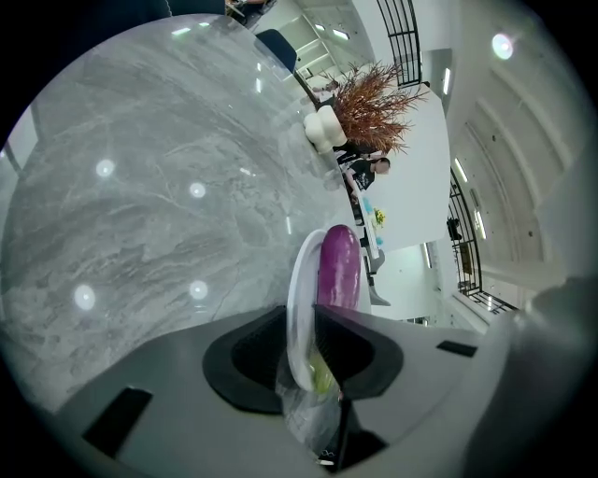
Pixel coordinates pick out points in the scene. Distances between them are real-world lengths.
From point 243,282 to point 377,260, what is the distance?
271.1 centimetres

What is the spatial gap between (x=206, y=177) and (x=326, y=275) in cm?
14.5

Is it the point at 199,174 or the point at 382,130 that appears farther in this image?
the point at 382,130

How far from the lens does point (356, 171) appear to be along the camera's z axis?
1.82 meters

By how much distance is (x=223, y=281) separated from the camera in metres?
0.08

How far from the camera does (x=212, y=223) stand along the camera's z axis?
0.08 m

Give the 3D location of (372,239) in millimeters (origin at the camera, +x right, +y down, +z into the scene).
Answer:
(596, 7, 1116)

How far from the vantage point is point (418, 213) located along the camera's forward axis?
250.9cm

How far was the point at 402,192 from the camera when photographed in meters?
2.57

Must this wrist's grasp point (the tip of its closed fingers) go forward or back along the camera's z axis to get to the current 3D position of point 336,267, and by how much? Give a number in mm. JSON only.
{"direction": "forward", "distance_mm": 43}

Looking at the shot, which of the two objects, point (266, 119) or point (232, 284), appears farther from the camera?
point (266, 119)

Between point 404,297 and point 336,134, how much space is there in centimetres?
652.0

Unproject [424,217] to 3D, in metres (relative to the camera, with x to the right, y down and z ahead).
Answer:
(2.657, -0.448, 2.467)

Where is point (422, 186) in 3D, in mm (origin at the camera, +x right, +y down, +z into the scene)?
(2608, -1131, 2385)

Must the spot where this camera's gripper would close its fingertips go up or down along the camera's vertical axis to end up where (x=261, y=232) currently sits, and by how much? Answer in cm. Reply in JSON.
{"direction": "up", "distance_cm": 5.8}

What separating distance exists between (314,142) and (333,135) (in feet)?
0.16

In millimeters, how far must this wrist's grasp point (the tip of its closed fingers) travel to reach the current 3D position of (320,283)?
47

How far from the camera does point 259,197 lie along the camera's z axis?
4.79 inches

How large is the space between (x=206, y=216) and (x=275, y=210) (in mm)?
70

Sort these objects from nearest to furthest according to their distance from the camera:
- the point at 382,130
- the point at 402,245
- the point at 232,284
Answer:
the point at 232,284
the point at 382,130
the point at 402,245

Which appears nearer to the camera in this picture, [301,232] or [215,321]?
[215,321]

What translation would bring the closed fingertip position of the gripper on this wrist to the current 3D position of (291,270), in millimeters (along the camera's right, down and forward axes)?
(-19, -21, 32)

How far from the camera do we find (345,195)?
0.53 metres

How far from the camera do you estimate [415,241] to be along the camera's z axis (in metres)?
2.62

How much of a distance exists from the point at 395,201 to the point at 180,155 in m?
3.41

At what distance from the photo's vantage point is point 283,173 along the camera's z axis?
16.8 centimetres

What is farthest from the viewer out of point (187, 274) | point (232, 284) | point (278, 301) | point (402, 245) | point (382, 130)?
point (402, 245)
